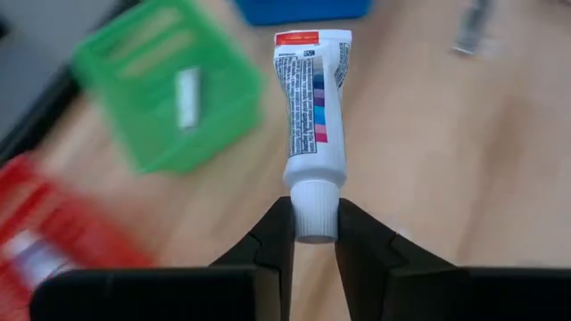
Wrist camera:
the small white tube @ (311, 107) distance from pixel (444, 51): 22.3 cm.
the small white tube @ (311, 107) depth (from camera): 10.7 cm.
farther item, pixel (471, 223) vs pixel (217, 96): Pixel (217, 96).
dist pixel (129, 186) to pixel (471, 223): 28.2 cm.
range offset pixel (153, 127) behind pixel (539, 289): 24.0 cm.
